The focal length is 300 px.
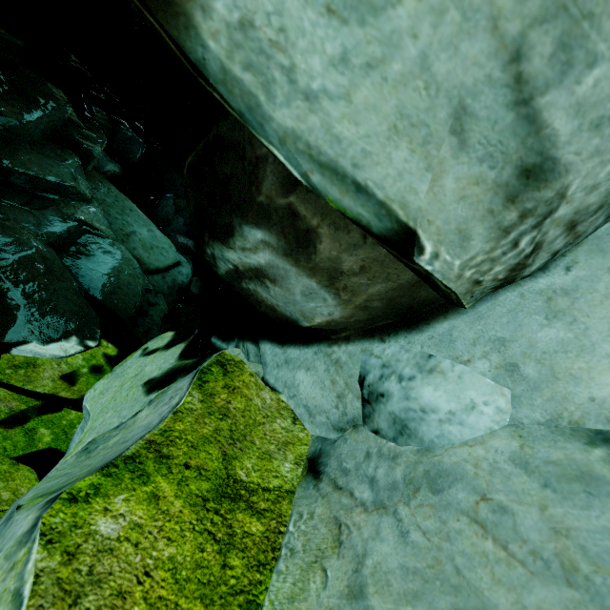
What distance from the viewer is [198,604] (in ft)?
2.67

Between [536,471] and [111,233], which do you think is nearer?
[536,471]

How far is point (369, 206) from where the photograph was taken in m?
0.63

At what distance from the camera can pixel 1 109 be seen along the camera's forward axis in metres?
9.11

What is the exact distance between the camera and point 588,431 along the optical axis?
0.79 meters

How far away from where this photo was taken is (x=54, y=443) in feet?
16.9

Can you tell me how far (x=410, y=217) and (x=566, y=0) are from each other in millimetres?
346

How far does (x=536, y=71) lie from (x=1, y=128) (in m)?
13.8

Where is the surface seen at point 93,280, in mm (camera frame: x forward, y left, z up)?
(8953, 6197, 713)

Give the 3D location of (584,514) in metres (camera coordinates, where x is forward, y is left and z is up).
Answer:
(0.68, -0.62, -0.47)

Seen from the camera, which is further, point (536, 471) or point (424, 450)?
point (424, 450)

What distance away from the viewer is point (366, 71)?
52 cm

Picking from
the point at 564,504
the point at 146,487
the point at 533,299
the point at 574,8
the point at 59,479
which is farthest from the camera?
the point at 59,479

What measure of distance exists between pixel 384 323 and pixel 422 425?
15.9 inches

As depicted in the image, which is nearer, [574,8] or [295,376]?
[574,8]

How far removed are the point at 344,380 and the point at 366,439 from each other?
259 mm

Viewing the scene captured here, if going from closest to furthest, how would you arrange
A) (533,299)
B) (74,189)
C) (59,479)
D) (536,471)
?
(536,471)
(533,299)
(59,479)
(74,189)

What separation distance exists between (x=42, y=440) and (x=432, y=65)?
698cm

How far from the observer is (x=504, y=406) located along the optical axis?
917 mm

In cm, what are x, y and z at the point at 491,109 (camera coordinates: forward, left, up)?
(51, -31, 33)

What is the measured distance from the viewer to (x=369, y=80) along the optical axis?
0.52 m

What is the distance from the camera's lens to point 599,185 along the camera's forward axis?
0.60m

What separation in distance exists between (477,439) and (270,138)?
1.01 m
